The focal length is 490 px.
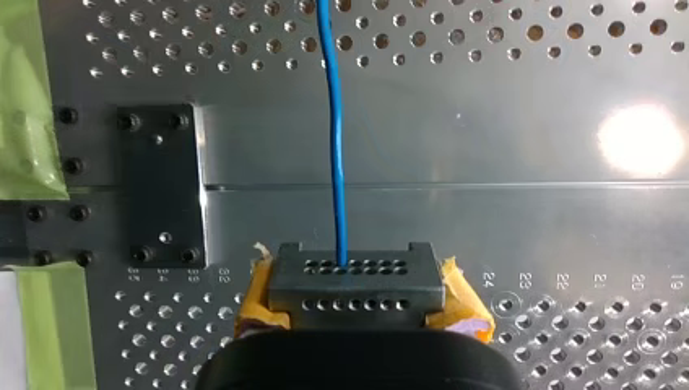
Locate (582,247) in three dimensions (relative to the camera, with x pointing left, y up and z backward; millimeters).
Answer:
(-131, -22, -272)

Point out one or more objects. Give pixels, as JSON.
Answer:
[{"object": "blue cable", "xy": [337, 122]}]

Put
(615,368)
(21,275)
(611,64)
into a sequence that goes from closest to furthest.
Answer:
(611,64) < (615,368) < (21,275)

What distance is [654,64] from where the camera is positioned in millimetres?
251

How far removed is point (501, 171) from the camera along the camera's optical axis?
0.888 feet

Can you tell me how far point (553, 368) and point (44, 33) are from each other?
35.9 cm

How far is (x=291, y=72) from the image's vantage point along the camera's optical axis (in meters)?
0.28

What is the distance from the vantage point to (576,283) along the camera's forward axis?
0.906ft

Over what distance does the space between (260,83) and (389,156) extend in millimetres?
84

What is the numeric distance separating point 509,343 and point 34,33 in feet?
1.10

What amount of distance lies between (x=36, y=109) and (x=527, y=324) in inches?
12.59

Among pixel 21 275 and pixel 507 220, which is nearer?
pixel 507 220

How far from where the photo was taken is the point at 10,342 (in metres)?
0.34

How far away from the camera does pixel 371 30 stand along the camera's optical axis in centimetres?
26.6

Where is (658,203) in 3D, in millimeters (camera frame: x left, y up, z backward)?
(-167, 3, -262)

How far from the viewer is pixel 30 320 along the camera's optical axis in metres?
0.33

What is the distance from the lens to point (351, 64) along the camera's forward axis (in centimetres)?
27.1

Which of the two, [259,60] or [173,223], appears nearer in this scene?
[259,60]
